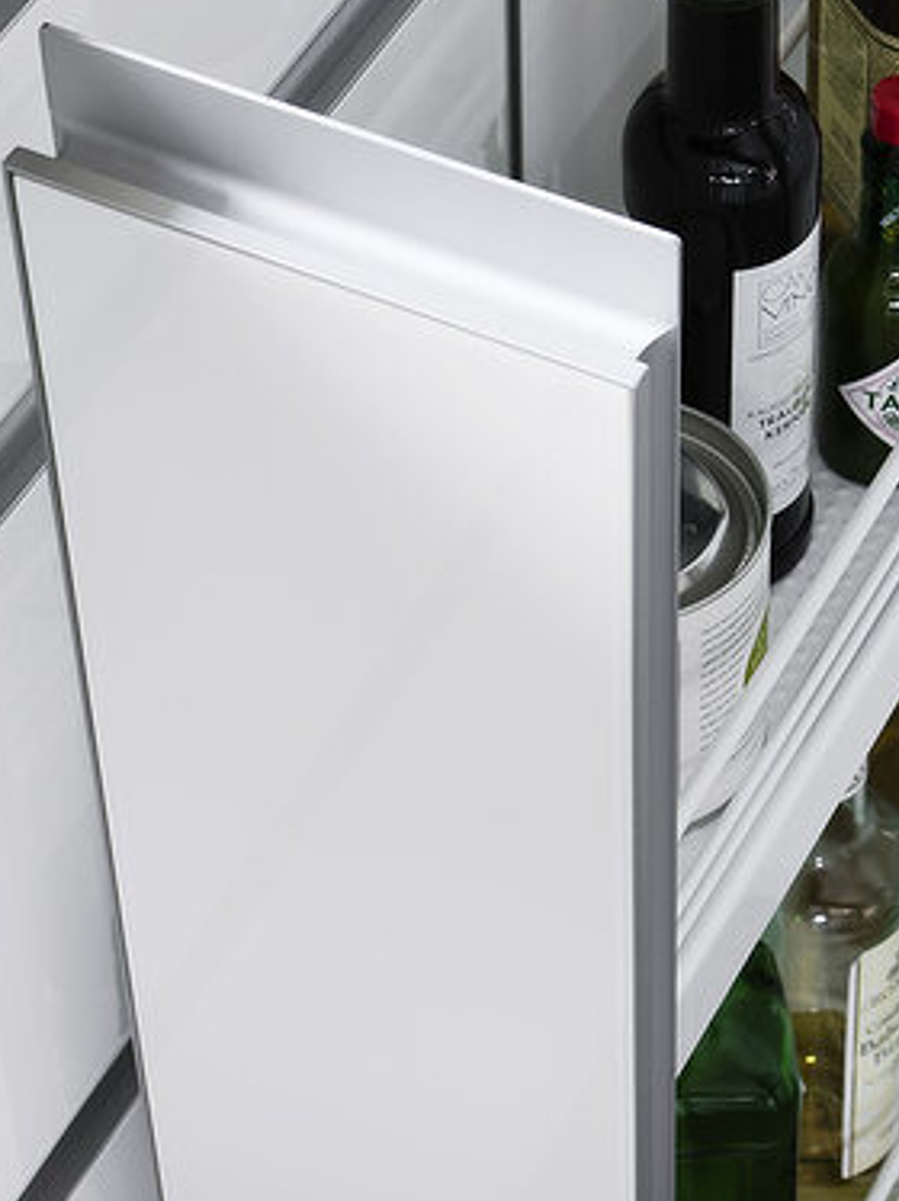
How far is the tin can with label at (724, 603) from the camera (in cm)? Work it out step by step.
Endpoints: (685, 408), (683, 799)
Physical size: about 12.5 cm
Apparent size = sqrt((685 - 683)^2 + (799 - 408)^2) = 391 px
Focal length: about 3660 px
Distance = focal length * physical size / apparent size = 3660 * 12.5 / 391 = 117.0 cm
